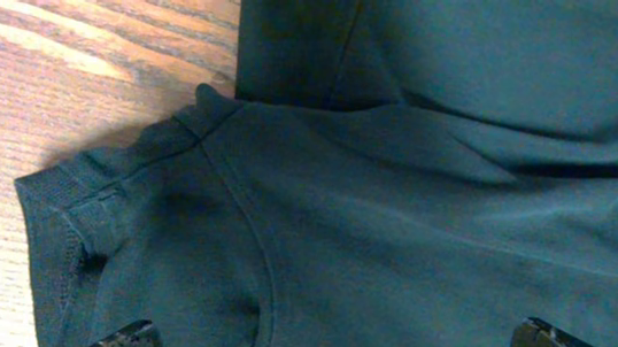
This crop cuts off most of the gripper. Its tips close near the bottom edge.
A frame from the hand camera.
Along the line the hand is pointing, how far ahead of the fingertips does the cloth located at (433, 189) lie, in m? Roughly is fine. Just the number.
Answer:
0.11
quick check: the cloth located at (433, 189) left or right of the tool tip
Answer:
right
